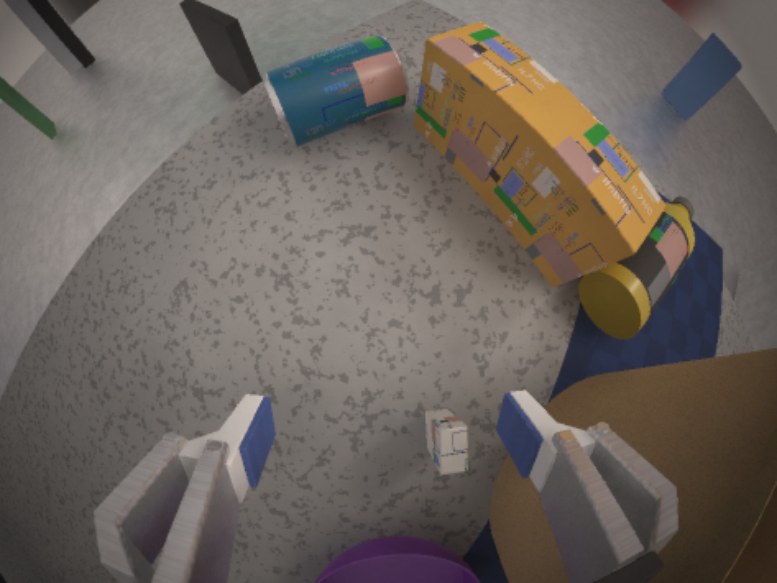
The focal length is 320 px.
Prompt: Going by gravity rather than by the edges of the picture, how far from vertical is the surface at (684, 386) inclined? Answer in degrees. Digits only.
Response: 3

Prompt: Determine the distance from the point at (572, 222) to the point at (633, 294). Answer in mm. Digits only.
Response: 73

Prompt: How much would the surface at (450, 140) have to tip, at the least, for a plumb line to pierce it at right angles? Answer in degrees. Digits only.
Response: 90

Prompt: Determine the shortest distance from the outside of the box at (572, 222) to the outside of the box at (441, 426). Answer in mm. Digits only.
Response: 133

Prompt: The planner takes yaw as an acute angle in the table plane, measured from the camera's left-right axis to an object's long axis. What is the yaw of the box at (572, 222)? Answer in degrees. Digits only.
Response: 53

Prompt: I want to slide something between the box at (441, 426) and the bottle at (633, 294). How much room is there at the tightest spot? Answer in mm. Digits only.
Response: 148

